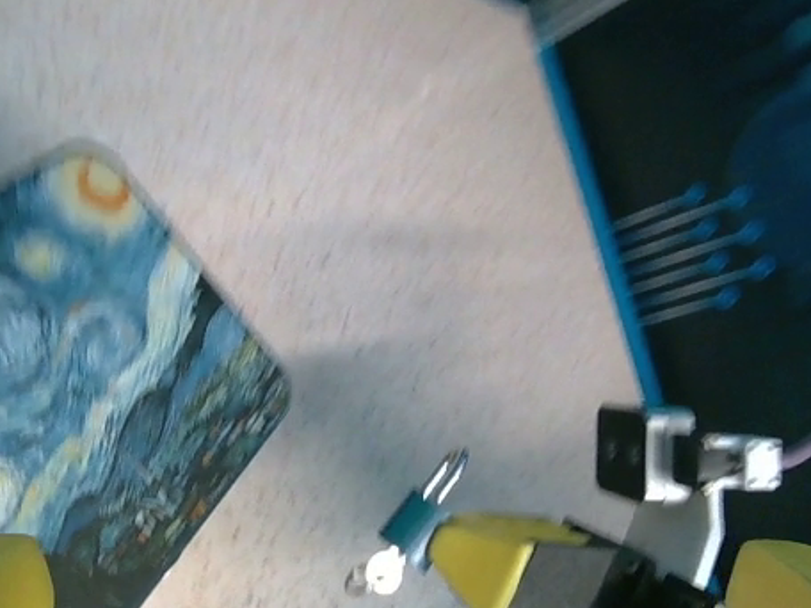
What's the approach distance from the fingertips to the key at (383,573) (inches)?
~5.0 in
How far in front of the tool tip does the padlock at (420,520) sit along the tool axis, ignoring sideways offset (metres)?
~0.140 m
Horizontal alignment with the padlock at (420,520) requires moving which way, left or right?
right
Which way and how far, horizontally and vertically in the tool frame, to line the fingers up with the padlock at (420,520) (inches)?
0.5 in right and 4.8 in down
